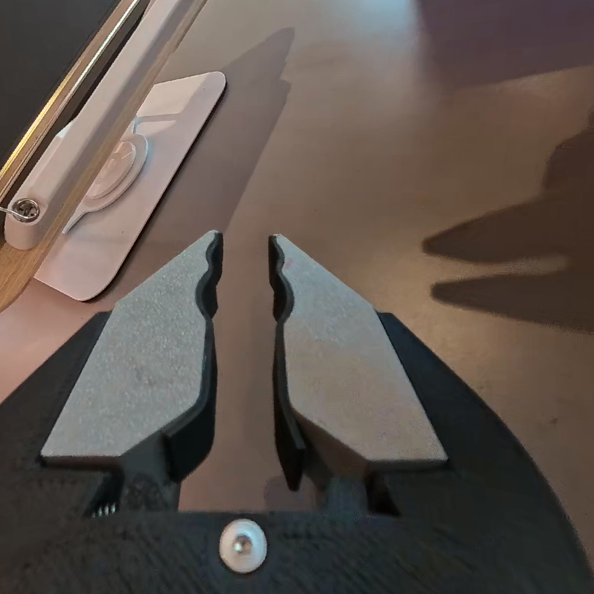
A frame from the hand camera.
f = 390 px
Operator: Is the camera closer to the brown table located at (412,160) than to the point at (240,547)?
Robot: no
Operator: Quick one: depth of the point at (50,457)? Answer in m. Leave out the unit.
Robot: 0.061
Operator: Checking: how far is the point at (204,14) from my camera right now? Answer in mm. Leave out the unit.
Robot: 402
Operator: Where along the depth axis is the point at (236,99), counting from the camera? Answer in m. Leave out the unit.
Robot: 0.297
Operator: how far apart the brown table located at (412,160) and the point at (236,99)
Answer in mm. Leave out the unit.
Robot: 170
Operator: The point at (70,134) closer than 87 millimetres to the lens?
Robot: no
